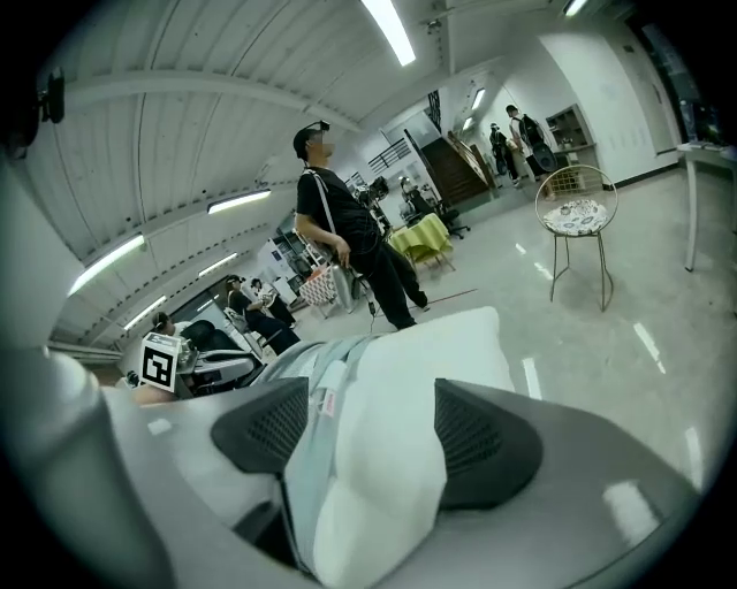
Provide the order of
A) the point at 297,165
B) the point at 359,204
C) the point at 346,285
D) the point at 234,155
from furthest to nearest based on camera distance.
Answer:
the point at 297,165 → the point at 234,155 → the point at 346,285 → the point at 359,204

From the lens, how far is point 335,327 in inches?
104.39

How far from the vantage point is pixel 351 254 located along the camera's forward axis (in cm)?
108.0

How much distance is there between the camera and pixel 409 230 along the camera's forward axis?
1776 mm

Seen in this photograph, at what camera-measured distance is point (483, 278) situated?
1529 mm

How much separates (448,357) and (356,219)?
1.013 m

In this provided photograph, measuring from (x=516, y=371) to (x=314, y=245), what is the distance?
1419 millimetres

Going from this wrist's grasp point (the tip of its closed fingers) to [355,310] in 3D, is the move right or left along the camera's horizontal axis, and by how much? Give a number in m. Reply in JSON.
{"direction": "left", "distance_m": 0.185}

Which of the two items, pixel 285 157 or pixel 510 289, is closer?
pixel 510 289

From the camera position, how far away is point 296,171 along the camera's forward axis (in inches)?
125.12

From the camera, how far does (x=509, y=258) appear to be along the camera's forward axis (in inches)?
59.52

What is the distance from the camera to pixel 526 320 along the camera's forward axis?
88.8 cm

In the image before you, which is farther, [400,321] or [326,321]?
[326,321]

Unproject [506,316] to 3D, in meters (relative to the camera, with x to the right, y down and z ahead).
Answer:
(0.975, 0.157, 1.026)

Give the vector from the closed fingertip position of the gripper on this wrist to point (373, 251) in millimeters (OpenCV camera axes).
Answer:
(48, -323, 956)

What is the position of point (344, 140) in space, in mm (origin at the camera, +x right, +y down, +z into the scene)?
(-456, -3164, 2870)

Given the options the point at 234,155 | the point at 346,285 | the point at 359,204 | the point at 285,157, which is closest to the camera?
the point at 359,204

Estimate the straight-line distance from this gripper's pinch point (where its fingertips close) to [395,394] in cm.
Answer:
12.4

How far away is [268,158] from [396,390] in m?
3.527

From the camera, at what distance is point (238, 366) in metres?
0.243

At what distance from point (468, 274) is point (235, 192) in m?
3.845

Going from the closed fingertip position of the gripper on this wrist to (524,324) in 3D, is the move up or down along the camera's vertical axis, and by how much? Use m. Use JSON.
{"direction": "down", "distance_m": 0.141}

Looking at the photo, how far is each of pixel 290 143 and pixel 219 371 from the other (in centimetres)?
342.7

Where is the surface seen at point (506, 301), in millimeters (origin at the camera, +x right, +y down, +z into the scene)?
(1066, 57, 1127)

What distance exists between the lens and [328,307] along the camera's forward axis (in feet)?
12.228

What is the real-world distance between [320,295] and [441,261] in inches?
77.30
